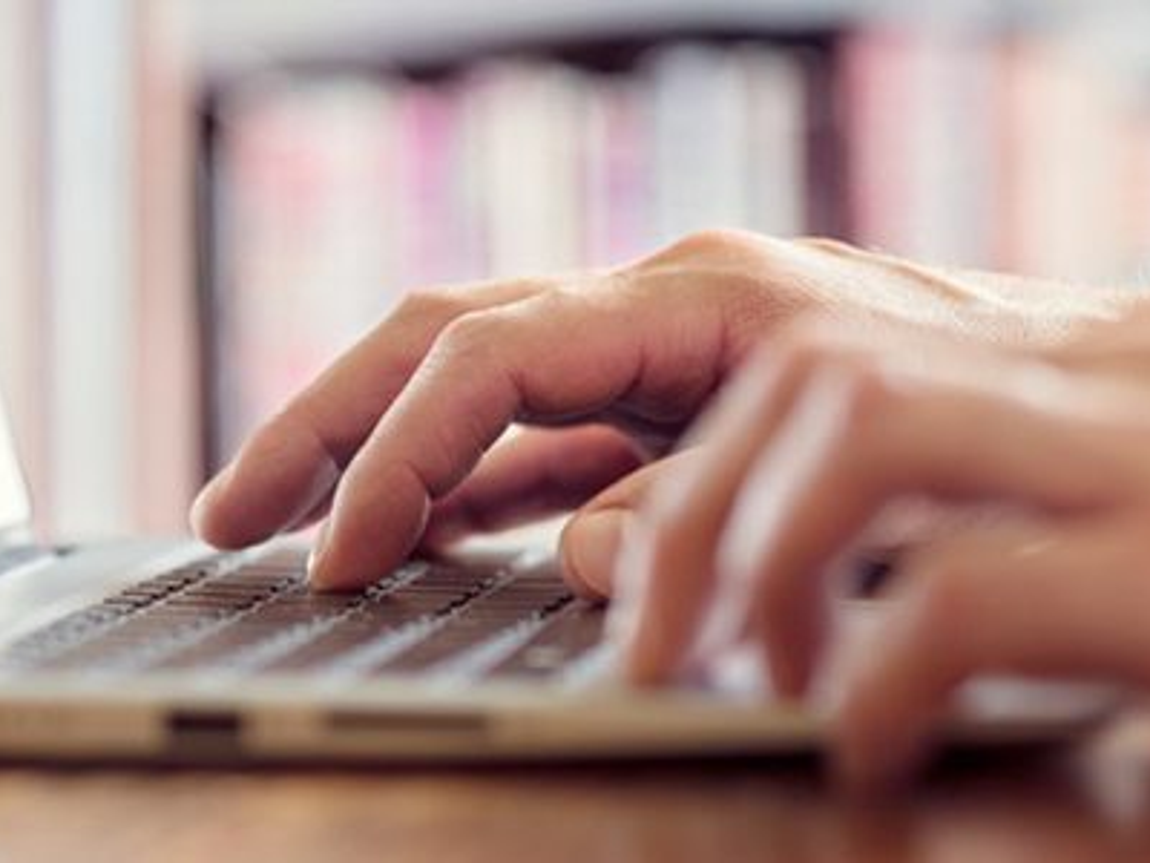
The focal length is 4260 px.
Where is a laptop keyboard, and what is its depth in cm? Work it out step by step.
Position in the image: (320, 625)
Edge pixels: (4, 654), (596, 619)
Span in the image = √((596 - 4)² + (654 - 619)²) = 593 px
Real span ≈ 11.5 cm
Depth = focal length × real span / span in the image = 4260 × 11.5 / 593 = 82.6 cm
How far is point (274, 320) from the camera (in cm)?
199.7
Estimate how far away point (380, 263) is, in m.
1.97
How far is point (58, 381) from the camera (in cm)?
180.8
